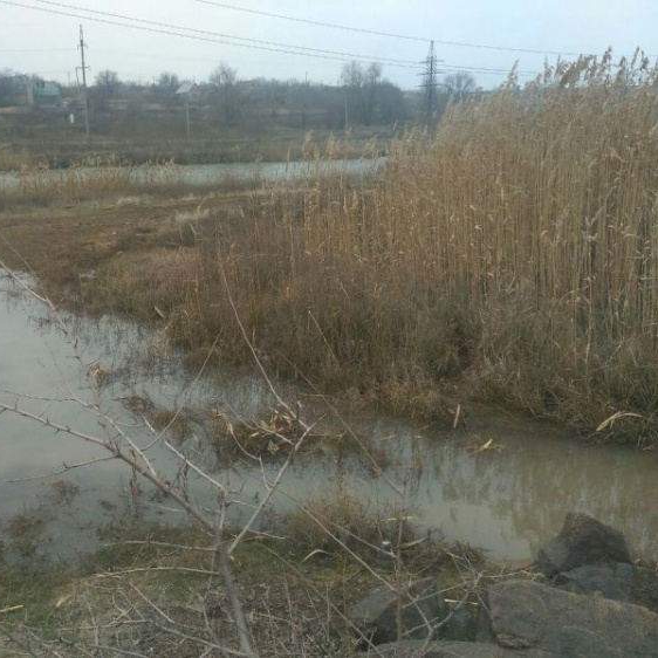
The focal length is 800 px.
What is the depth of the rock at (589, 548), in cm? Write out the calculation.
Endpoints: (535, 561), (629, 548)
Actual size ≈ 38.6 cm
Size in the image = √((629 − 535)² + (561 − 548)²) = 95 px
Depth = focal length × actual size / size in the image = 800 × 38.6 / 95 = 325.1 cm
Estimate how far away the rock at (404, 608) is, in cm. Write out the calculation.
Endpoints: (350, 621), (445, 604)
Actual size ≈ 34.3 cm
Size in the image = √((445 − 350)² + (621 − 604)²) = 97 px
Depth = focal length × actual size / size in the image = 800 × 34.3 / 97 = 282.9 cm
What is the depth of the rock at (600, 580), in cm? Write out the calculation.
Endpoints: (557, 577), (634, 590)
Actual size ≈ 29.4 cm
Size in the image = √((634 − 557)² + (590 − 577)²) = 78 px
Depth = focal length × actual size / size in the image = 800 × 29.4 / 78 = 301.5 cm
